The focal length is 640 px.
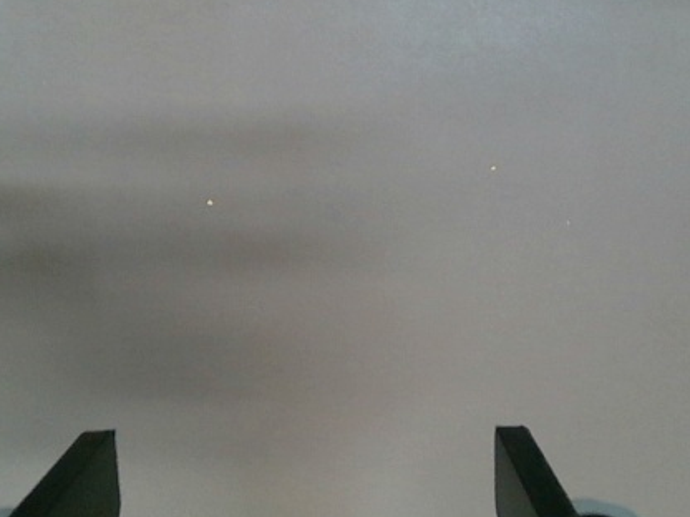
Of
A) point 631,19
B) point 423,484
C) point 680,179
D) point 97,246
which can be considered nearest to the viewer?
point 631,19

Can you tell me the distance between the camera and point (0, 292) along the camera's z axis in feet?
1.961

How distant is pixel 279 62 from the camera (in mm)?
521

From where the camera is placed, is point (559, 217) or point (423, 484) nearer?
point (559, 217)

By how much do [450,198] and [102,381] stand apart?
1.216 ft

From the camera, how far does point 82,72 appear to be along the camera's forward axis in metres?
0.530

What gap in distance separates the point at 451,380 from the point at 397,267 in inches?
4.79

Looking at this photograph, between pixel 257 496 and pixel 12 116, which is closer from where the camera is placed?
pixel 12 116

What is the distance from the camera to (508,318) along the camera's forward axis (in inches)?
22.97

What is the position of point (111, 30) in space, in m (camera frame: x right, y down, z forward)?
(-0.194, -0.189, 0.519)

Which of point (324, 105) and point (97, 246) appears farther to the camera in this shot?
point (97, 246)

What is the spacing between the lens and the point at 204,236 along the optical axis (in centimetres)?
57.2

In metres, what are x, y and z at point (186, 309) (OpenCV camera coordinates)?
(-0.145, 0.045, 0.594)

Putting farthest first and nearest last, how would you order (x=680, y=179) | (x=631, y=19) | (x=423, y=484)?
(x=423, y=484) → (x=680, y=179) → (x=631, y=19)

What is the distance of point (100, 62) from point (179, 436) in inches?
14.07

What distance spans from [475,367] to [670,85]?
296 mm

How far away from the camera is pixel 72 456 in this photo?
160 millimetres

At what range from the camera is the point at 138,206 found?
0.565 m

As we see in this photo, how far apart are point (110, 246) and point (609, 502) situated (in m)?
0.534

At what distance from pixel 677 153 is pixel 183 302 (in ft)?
1.478

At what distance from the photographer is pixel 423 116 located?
53.0cm

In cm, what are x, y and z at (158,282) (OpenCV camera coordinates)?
(-16.9, 2.1, 58.7)

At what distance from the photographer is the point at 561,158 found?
53.6 centimetres
